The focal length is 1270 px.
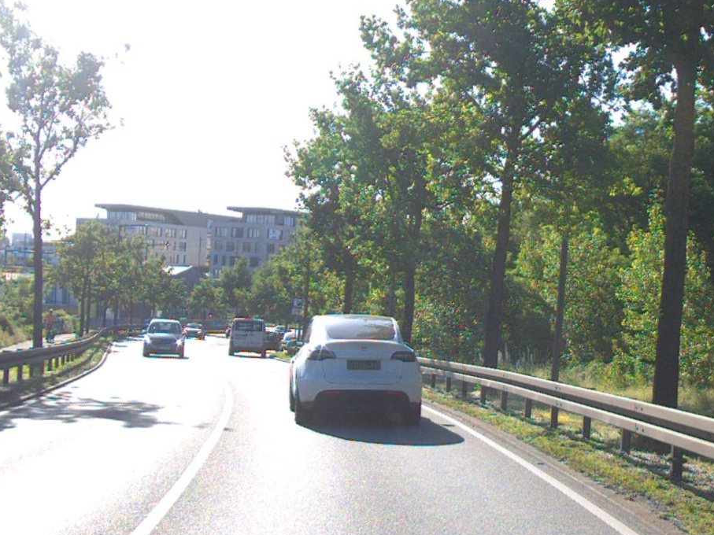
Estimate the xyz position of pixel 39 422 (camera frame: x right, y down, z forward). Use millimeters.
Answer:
(-4656, 2191, 19089)

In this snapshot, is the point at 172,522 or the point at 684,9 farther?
the point at 684,9

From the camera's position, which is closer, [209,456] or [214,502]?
[214,502]

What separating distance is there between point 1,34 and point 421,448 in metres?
7.38

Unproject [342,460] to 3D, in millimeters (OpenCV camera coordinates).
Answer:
(-152, 2031, 13981)

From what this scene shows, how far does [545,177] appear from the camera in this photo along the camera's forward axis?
2887 cm

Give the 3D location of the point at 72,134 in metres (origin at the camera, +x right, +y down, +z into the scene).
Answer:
(-8.14, -3.62, 37.42)

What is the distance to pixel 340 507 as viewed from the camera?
10.4m

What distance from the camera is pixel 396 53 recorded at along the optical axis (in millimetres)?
26289

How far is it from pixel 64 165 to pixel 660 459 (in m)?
27.7

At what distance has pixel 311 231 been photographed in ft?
168

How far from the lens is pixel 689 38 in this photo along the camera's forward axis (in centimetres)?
1453

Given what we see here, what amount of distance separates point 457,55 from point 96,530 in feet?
62.2

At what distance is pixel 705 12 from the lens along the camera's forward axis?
14.8 metres

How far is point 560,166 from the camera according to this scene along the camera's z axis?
79.3 ft

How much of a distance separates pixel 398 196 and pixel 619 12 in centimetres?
2238

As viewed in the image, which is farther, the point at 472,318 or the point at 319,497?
the point at 472,318

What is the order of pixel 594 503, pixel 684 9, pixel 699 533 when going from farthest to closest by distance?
1. pixel 684 9
2. pixel 594 503
3. pixel 699 533

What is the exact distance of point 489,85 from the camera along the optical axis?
85.9 ft

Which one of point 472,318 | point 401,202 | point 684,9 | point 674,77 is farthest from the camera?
point 472,318

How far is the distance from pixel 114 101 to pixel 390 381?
23635 millimetres

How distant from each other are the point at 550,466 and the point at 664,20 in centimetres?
505

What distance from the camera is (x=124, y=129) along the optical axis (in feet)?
127
